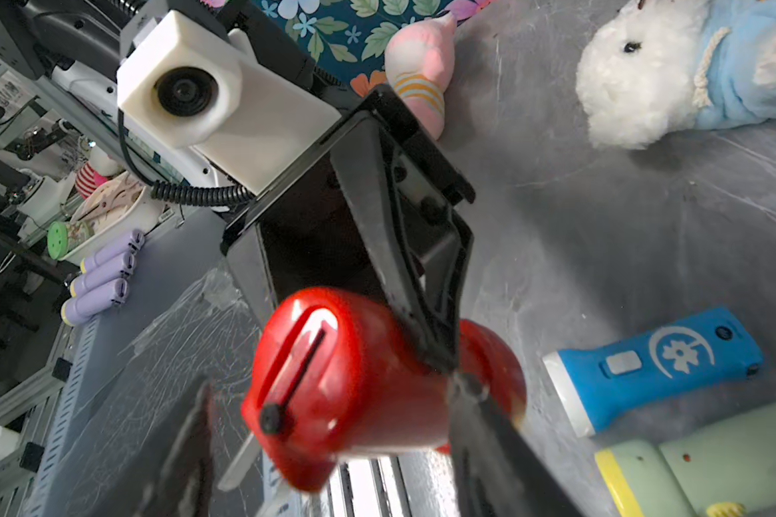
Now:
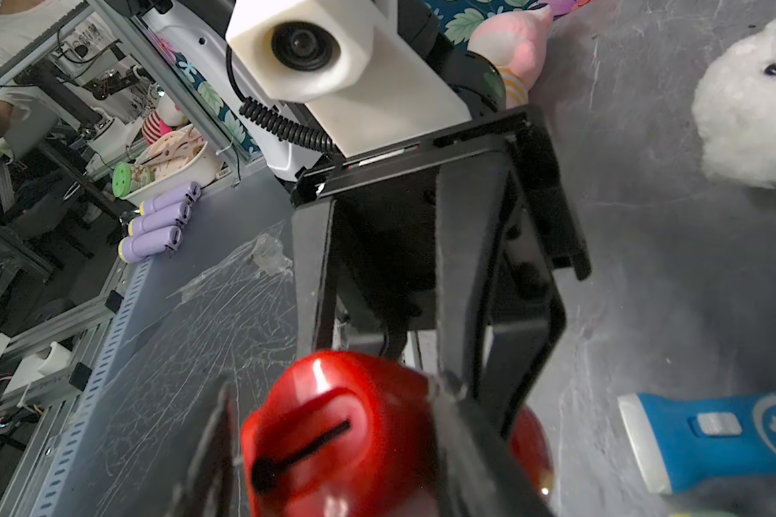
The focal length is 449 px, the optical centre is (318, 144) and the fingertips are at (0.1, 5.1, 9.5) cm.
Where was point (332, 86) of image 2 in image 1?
[219, 119]
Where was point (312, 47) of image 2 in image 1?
[194, 92]
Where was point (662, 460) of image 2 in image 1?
[582, 405]
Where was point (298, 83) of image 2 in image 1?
[189, 127]
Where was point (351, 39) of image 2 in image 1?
[225, 73]
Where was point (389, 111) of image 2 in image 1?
[276, 134]
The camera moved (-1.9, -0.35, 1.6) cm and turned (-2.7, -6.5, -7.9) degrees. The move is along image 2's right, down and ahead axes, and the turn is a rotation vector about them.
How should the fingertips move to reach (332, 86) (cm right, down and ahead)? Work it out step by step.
Same point in image 1: (219, 119)
Lens distortion: small
Corrected for the turn = (219, 119) rotated by (2.7, 6.5, 7.9) degrees = (277, 89)
Disparity in x = 277 − 332 = -55 px
Pixels from centre = 277 − 318 = -41 px
Depth = (focal length × move right − pixels from centre × move ahead) / disparity = (449 × (-1.9) − (-41) × 1.6) / (-55) = (-853.1 − (-65.6)) / (-55) = -787.5 / (-55) = 14.3 cm
Right of the camera ≈ 0.4 cm
Down from the camera ≈ -1.7 cm
Offset = (right, down, depth) − fingertips = (0.4, -1.7, 14.3) − (0.1, 5.1, 9.5) = (0.3, -6.8, 4.8) cm
Between the fingers? no
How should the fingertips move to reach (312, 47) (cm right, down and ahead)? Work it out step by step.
Same point in image 1: (194, 92)
Lens distortion: small
Corrected for the turn = (194, 92) rotated by (2.7, 6.5, 7.9) degrees = (256, 59)
Disparity in x = 256 − 312 = -56 px
Pixels from centre = 256 − 318 = -62 px
Depth = (focal length × move right − pixels from centre × move ahead) / disparity = (449 × (-1.9) − (-62) × 1.6) / (-56) = (-853.1 − (-99.2)) / (-56) = -753.9 / (-56) = 13.5 cm
Right of the camera ≈ -0.2 cm
Down from the camera ≈ -2.7 cm
Offset = (right, down, depth) − fingertips = (-0.2, -2.7, 13.5) − (0.1, 5.1, 9.5) = (-0.3, -7.8, 4.0) cm
Between the fingers? no
